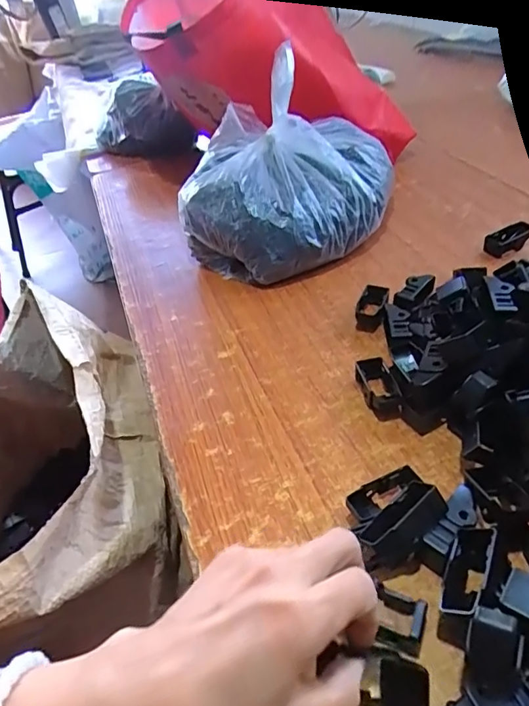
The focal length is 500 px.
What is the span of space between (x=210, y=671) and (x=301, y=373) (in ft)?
0.831

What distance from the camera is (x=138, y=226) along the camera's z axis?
0.619m

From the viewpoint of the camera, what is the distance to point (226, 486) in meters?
0.334

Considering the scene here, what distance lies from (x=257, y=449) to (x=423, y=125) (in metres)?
0.996

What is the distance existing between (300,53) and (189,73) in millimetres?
130

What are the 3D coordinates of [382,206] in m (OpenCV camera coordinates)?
(0.128, -0.159, 0.540)

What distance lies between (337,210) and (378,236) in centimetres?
8.4

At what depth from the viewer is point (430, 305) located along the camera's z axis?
41.7 cm

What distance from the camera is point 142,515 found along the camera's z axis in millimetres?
393

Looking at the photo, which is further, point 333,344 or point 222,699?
point 333,344

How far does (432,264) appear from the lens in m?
0.515

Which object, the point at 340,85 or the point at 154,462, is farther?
the point at 340,85

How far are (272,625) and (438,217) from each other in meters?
0.514

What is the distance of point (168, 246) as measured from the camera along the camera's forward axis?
0.575 metres

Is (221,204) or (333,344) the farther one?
(221,204)

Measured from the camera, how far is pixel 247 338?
452mm

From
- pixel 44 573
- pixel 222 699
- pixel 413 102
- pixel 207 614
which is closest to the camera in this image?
pixel 222 699

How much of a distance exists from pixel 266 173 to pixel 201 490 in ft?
1.058

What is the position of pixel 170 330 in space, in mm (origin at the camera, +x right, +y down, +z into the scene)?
(-88, -21, 465)

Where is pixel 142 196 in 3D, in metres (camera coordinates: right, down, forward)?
(-0.170, -0.217, 0.691)

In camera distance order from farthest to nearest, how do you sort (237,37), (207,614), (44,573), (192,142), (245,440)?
1. (192,142)
2. (237,37)
3. (245,440)
4. (44,573)
5. (207,614)

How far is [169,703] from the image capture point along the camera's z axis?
0.184m

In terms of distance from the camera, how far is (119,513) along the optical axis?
0.380m
